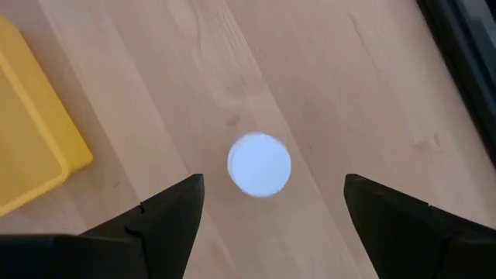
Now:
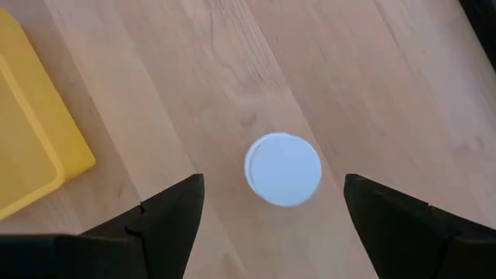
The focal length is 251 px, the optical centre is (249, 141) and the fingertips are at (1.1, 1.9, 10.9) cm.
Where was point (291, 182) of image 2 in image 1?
[266, 177]
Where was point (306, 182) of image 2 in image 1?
[278, 175]
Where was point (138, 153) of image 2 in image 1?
[133, 151]
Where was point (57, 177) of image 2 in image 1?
[63, 173]
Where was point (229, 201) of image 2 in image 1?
[216, 194]
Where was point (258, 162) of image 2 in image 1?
[238, 160]
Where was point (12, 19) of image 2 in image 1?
[10, 24]
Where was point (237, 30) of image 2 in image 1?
[222, 35]
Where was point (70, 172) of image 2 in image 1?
[72, 169]
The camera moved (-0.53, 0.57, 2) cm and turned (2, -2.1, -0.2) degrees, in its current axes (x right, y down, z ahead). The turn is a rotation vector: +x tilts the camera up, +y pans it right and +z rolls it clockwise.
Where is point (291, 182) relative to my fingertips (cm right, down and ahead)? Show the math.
Match in image 1: (266, 177)
Lens distortion: small
Corrected for the turn = (266, 177) rotated by (-2, 2.1, 0.2) degrees = (275, 186)
Disparity in x = 275 − 291 = -16 px
Pixels from centre = 275 − 249 = 26 px
Depth = (focal length × move right − pixels from centre × move ahead) / disparity = (251 × (-0.53) − 26 × 2) / (-16) = (-133.03 − 52) / (-16) = -185.03 / (-16) = 11.6 cm
Right of the camera = (x − centre x) × depth / focal length = (291 − 249) × 11.6 / 251 = 1.9 cm
Down from the camera = (y − centre y) × depth / focal length = (182 − 141) × 11.6 / 251 = 1.9 cm
From the fingertips = (right, down, depth) − fingertips = (1.9, 1.9, 11.6) − (1.1, 1.9, 10.9) = (0.8, 0.0, 0.7) cm
Between the fingers? maybe
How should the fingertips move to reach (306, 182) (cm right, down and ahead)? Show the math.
Match in image 1: (278, 175)
Lens distortion: small
Corrected for the turn = (278, 175) rotated by (-2, 2.1, 0.2) degrees = (287, 184)
Disparity in x = 287 − 306 = -19 px
Pixels from centre = 287 − 249 = 38 px
Depth = (focal length × move right − pixels from centre × move ahead) / disparity = (251 × (-0.53) − 38 × 2) / (-19) = (-133.03 − 76) / (-19) = -209.03 / (-19) = 11.0 cm
Right of the camera = (x − centre x) × depth / focal length = (306 − 249) × 11.0 / 251 = 2.5 cm
Down from the camera = (y − centre y) × depth / focal length = (182 − 141) × 11.0 / 251 = 1.8 cm
From the fingertips = (right, down, depth) − fingertips = (2.5, 1.8, 11.0) − (1.1, 1.9, 10.9) = (1.4, -0.1, 0.1) cm
Between the fingers? yes
